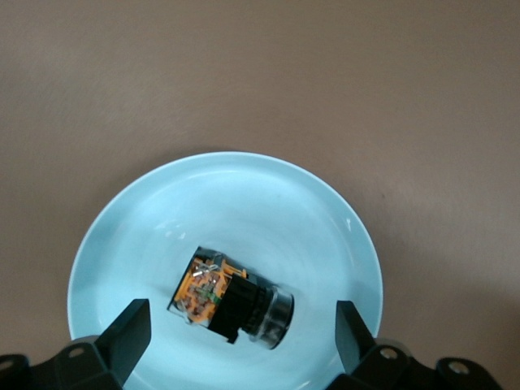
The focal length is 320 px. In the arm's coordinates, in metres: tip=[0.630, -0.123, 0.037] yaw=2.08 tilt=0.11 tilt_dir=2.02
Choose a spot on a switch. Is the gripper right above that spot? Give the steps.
Switch: at (231, 301)
Going straight down, the gripper lands at: (241, 307)
Error right in the picture ≈ -0.006 m
Error up in the picture ≈ 0.004 m
Picture right, in the arm's axes = (cos(yaw), sin(yaw)) = (cos(2.08), sin(2.08)) = (-0.487, 0.873)
Picture up, in the arm's axes = (-sin(yaw), cos(yaw)) = (-0.873, -0.487)
Move = error right * picture right + error up * picture up = -0.006 * (-0.487, 0.873) + 0.004 * (-0.873, -0.487) = (-0.001, -0.007) m
New position = tip + move = (0.630, -0.123) + (-0.001, -0.007) = (0.629, -0.130) m
Distance to move = sqrt((-0.001)^2 + (-0.007)^2) = 0.007 m
Lined up (within 0.02 m)? 0.007 < 0.02, so yes
